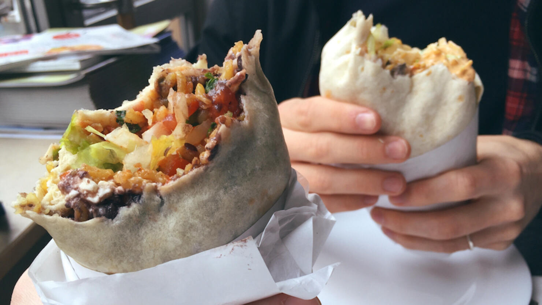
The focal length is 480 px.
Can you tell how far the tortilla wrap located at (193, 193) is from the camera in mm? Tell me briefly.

Depth: 156 mm.

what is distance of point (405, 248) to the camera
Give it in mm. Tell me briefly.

Maybe 308 mm.

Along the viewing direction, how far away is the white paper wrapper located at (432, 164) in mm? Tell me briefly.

It's 282 mm away.

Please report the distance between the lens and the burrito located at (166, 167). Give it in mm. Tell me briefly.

165 mm.

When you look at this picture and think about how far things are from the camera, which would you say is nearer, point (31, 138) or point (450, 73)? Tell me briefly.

Pretty sure it's point (450, 73).

